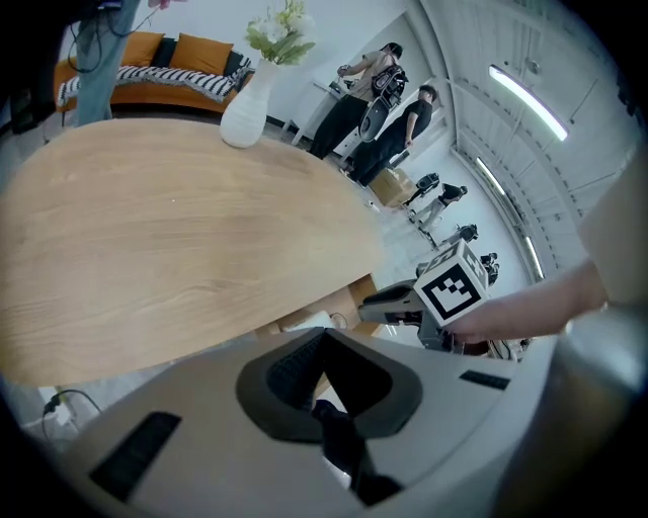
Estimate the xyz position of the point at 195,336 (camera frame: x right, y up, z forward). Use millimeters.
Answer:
(-132, -85, 120)

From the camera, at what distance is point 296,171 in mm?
394

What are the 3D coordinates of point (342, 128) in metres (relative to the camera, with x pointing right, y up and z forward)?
(0.209, 1.375, 1.381)

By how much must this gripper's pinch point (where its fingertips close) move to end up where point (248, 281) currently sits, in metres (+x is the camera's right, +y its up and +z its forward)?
(-0.105, 0.019, 0.076)

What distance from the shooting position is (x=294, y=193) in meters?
0.34

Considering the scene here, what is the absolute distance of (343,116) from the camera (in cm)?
126.1

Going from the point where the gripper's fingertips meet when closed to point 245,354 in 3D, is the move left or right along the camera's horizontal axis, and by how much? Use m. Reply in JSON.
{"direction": "left", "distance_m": 0.047}

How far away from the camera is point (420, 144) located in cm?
324.4

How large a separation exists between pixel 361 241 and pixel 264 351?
15.39 inches

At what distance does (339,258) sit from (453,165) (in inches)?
235.57

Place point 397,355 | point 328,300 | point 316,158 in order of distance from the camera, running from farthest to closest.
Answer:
1. point 316,158
2. point 328,300
3. point 397,355

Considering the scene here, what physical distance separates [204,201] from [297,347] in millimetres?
244

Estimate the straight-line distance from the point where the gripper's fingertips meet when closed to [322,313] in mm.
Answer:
209

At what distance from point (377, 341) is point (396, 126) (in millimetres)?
2447

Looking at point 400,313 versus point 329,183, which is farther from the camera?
point 329,183

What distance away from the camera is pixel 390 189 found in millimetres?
2525

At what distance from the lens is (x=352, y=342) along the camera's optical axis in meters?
0.08

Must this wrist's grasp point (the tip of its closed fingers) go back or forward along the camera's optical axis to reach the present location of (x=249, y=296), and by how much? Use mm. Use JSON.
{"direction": "forward", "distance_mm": 68}

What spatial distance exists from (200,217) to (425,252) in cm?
387.4

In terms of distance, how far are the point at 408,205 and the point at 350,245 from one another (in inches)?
201.42

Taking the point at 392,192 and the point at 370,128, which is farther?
the point at 392,192

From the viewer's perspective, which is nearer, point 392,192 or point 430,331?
point 430,331

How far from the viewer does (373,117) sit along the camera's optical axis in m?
1.23

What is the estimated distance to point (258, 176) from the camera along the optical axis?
0.29 metres

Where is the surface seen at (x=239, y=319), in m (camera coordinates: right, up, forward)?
(-0.098, -0.075, 0.158)

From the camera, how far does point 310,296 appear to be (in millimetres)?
233

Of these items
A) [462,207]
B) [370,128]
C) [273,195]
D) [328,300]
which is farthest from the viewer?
[462,207]
